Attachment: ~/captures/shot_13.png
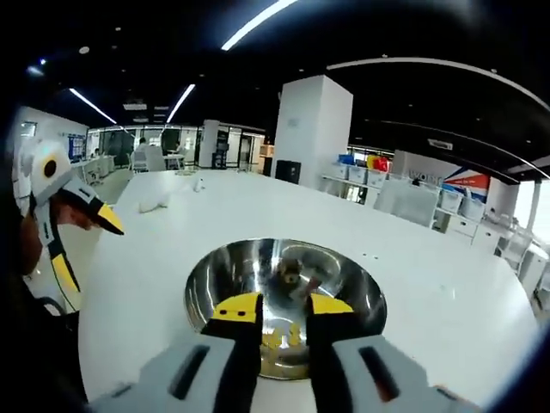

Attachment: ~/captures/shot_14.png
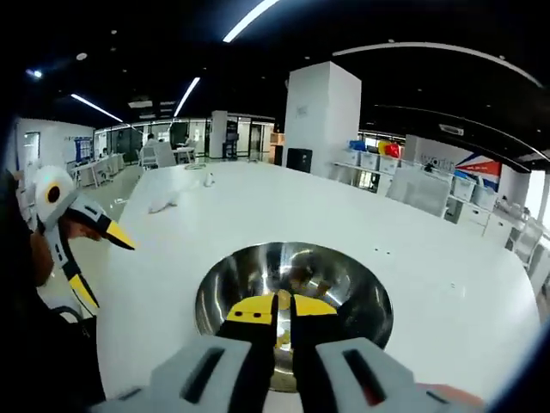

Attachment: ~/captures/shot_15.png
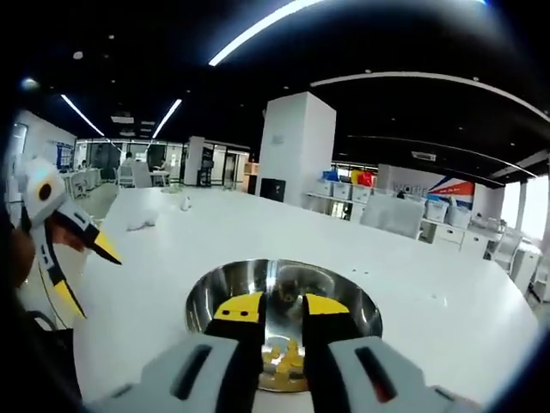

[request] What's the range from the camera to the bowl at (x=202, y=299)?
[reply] ~0.16m.
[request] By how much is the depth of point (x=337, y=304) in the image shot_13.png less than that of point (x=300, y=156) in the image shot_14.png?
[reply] 2.65m.
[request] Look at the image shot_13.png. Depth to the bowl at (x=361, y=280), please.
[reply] ~0.19m.
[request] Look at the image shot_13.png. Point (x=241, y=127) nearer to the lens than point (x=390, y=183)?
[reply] No.
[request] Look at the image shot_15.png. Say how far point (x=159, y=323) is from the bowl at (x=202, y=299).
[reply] ~0.12m.
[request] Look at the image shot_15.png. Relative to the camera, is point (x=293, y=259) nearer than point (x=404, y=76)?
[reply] Yes.
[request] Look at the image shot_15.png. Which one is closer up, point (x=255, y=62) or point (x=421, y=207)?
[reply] Point (x=421, y=207).
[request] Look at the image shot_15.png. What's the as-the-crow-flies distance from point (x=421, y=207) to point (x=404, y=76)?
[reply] ~2.26m.
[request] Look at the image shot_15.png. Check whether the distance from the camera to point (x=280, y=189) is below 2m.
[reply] No.
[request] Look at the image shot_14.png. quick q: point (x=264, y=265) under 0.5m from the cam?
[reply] Yes.
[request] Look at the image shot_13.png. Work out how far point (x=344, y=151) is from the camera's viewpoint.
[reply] ~3.21m.
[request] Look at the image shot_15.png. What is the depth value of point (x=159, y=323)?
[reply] ~0.17m.
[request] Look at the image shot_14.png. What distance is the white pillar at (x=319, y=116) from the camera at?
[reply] ~2.59m.
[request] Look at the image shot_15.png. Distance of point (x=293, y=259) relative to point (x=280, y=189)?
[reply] ~2.54m.
